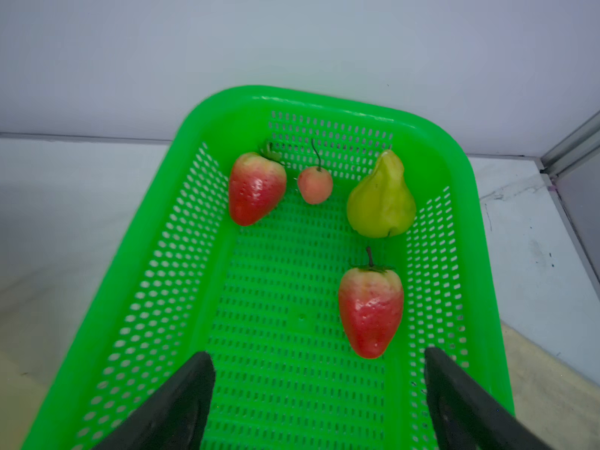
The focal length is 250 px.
the green basket @ (x=309, y=97) range from camera = 0.250 m
pixel (x=162, y=97) observed depth = 0.306 m
front-most of pixel (x=345, y=337), pixel (x=527, y=206) = pixel (x=345, y=337)
